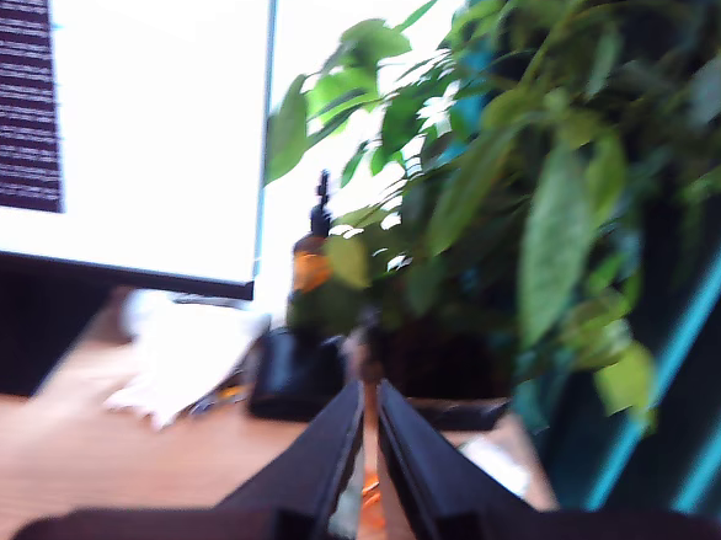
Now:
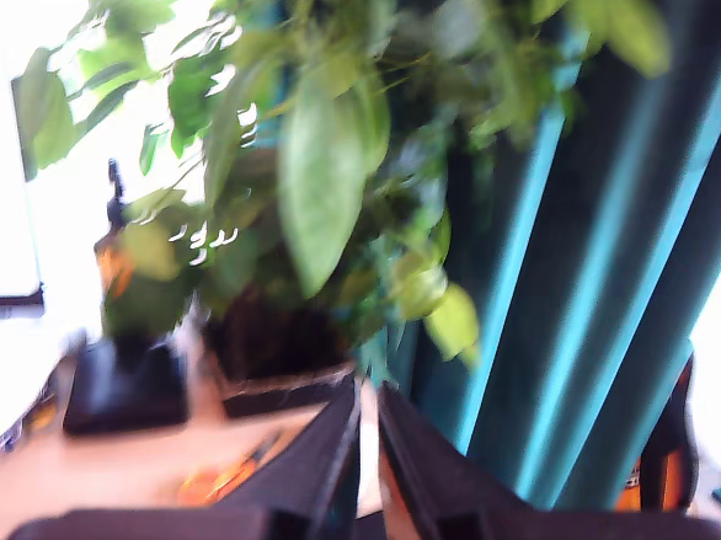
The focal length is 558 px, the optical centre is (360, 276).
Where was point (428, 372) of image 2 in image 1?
[574, 416]
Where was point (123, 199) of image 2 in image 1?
[326, 208]
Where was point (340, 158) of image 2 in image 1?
[574, 220]
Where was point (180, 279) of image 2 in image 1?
[368, 290]
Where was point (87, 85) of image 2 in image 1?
[326, 107]
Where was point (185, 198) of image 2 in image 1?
[387, 219]
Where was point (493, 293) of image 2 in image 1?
[666, 353]
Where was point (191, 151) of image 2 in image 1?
[386, 171]
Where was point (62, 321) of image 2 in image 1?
[255, 306]
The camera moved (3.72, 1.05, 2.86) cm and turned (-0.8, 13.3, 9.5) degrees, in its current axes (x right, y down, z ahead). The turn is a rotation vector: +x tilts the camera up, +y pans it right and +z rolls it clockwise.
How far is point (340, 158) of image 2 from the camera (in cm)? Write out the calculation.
In image 1: (574, 220)
Lens distortion: small
With the camera's turn undone = (574, 220) rotated by (0.8, -13.3, -9.5) degrees = (424, 193)
Parallax in x = 424 - 340 = 84 px
Pixels from centre = 424 - 360 = 64 px
Depth = (focal length * move right - pixels from centre * move ahead) / parallax = (558 * 3.72 - 64 * 2.86) / 84 = (2075.76 - 183.04) / 84 = 1892.72 / 84 = 22.5 cm
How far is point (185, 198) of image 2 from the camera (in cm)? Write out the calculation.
In image 1: (387, 219)
Lens distortion: small
With the camera's turn undone = (387, 219) rotated by (0.8, -13.3, -9.5) degrees = (246, 217)
Parallax in x = 246 - 185 = 61 px
Pixels from centre = 246 - 360 = -114 px
Depth = (focal length * move right - pixels from centre * move ahead) / parallax = (558 * 3.72 - (-114) * 2.86) / 61 = (2075.76 - (-326.04)) / 61 = 2401.8 / 61 = 39.4 cm
